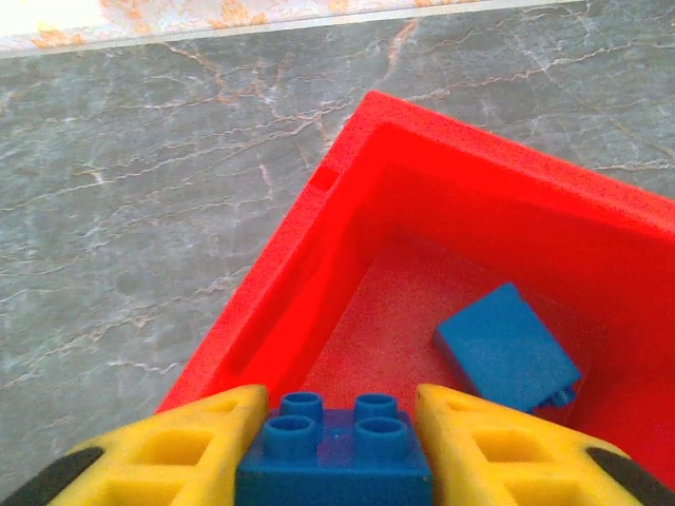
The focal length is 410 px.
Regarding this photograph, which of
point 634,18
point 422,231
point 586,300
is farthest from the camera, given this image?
point 634,18

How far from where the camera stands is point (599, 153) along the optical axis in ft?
0.640

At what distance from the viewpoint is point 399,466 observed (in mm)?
68

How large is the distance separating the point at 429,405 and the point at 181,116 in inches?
8.92

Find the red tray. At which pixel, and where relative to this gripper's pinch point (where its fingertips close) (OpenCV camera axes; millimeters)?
(295, 295), offset (-15, -21, 35)

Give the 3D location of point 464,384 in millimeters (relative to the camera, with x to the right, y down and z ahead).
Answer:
(45, 49, 150)

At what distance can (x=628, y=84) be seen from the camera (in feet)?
0.675

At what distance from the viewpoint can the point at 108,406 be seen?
0.621ft

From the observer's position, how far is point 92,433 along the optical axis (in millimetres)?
186

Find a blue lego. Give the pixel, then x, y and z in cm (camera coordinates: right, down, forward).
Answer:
[335, 453], at (-0.1, 3.6, 7.3)

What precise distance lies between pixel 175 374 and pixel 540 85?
23.2 centimetres

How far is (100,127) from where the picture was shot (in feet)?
0.826

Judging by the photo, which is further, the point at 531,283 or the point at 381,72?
the point at 381,72

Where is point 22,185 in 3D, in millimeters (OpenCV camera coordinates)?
(-192, -39, 245)

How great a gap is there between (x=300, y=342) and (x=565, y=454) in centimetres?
10.4

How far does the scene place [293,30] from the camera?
255mm

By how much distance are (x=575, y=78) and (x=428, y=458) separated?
212 millimetres

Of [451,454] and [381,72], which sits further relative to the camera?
[381,72]

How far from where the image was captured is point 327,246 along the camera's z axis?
133 millimetres
